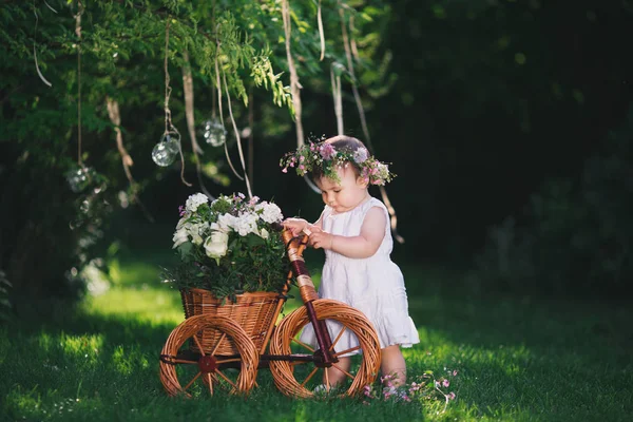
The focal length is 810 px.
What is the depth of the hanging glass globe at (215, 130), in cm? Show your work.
Edges: (215, 117), (215, 147)
Physical span ≈ 19.6 cm
Span in pixels = 147 - 117 = 30 px
Distance = focal length · physical span / span in pixels = 810 · 19.6 / 30 = 529.2 cm
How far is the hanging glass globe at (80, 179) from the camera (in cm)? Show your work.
Edges: (79, 166), (78, 192)
Physical span ≈ 17.6 cm
Span in pixels = √((79 - 78)² + (192 - 166)²) = 26 px
Distance = focal length · physical span / span in pixels = 810 · 17.6 / 26 = 548.3 cm
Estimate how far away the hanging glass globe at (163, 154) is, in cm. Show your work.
Edges: (163, 142), (163, 167)
Physical span ≈ 15.5 cm
Span in pixels = 167 - 142 = 25 px
Distance = focal length · physical span / span in pixels = 810 · 15.5 / 25 = 502.2 cm
